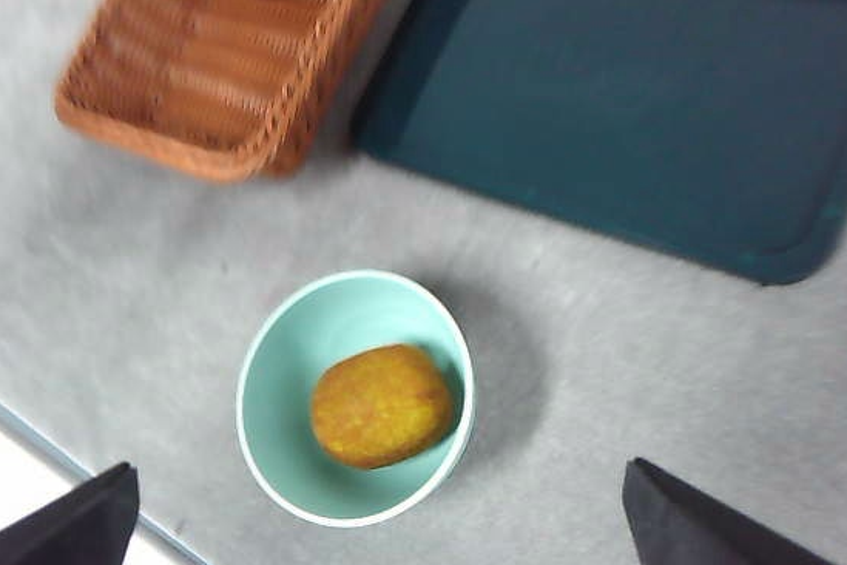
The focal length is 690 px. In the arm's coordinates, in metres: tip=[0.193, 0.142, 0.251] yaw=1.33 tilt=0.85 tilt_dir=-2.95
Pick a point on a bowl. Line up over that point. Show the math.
Bowl: at (276, 380)
Going straight down, the gripper lands at: (592, 552)
Error right in the picture ~ -0.139 m
Error up in the picture ~ 0.081 m
Picture right, in the arm's axes = (cos(yaw), sin(yaw)) = (cos(1.33), sin(1.33)) = (0.238, 0.971)
Picture up, in the arm's axes = (-sin(yaw), cos(yaw)) = (-0.971, 0.238)
Move = error right * picture right + error up * picture up = -0.139 * (0.238, 0.971) + 0.081 * (-0.971, 0.238) = (-0.112, -0.116) m
Target = tip + move = (0.193, 0.142) + (-0.112, -0.116) = (0.081, 0.026) m
Distance to move = sqrt((-0.112)**2 + (-0.116)**2) = 0.161 m
Lined up before the move (within 0.02 m)? 0.161 >= 0.02, so no
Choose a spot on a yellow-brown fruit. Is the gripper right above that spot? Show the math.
Yellow-brown fruit: at (383, 406)
Going straight down, the gripper lands at: (592, 552)
Error right in the picture ~ -0.080 m
Error up in the picture ~ 0.062 m
Picture right, in the arm's axes = (cos(yaw), sin(yaw)) = (cos(1.33), sin(1.33)) = (0.238, 0.971)
Picture up, in the arm's axes = (-sin(yaw), cos(yaw)) = (-0.971, 0.238)
Move = error right * picture right + error up * picture up = -0.080 * (0.238, 0.971) + 0.062 * (-0.971, 0.238) = (-0.079, -0.063) m
Target = tip + move = (0.193, 0.142) + (-0.079, -0.063) = (0.114, 0.079) m
Distance to move = sqrt((-0.079)**2 + (-0.063)**2) = 0.101 m
Lined up (within 0.02 m)? 0.101 >= 0.02, so no
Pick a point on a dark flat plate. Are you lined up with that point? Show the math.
Dark flat plate: at (614, 104)
Going straight down, the gripper lands at: (592, 552)
Error right in the picture ~ 0.037 m
Error up in the picture ~ 0.222 m
Picture right, in the arm's axes = (cos(yaw), sin(yaw)) = (cos(1.33), sin(1.33)) = (0.238, 0.971)
Picture up, in the arm's axes = (-sin(yaw), cos(yaw)) = (-0.971, 0.238)
Move = error right * picture right + error up * picture up = 0.037 * (0.238, 0.971) + 0.222 * (-0.971, 0.238) = (-0.207, 0.089) m
Target = tip + move = (0.193, 0.142) + (-0.207, 0.089) = (-0.014, 0.231) m
Distance to move = sqrt((-0.207)**2 + 0.089**2) = 0.225 m
Lined up (within 0.02 m)? 0.225 >= 0.02, so no
